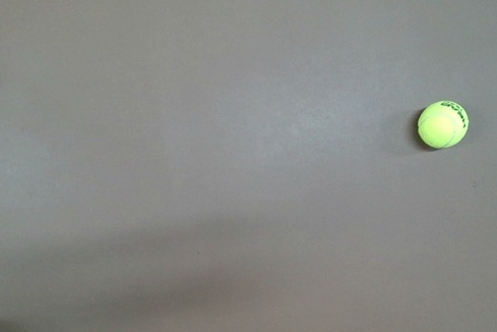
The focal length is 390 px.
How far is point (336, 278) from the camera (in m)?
0.637
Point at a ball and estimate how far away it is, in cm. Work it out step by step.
Position in the image: (442, 123)
Opposite edges: (443, 101), (443, 147)
Size in pixels = 147 - 101 = 46 px
Physical size ~ 6.4 cm
Depth = focal length * physical size / size in pixels = 390 * 6.4 / 46 = 54.3 cm
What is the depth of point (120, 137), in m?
0.602
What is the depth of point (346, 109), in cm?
59.8
